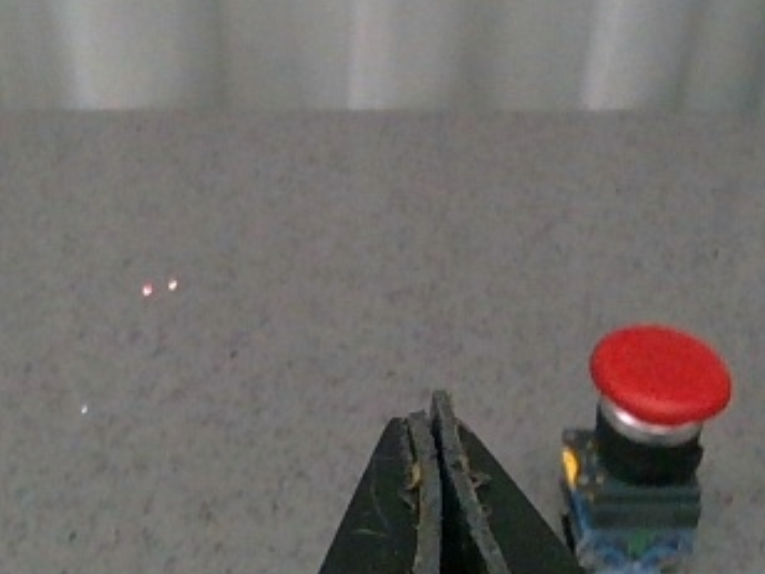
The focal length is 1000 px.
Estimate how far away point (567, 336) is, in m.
0.418
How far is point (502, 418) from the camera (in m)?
0.373
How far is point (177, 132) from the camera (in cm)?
59.9
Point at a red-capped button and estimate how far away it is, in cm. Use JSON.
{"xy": [661, 373], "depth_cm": 27.6}
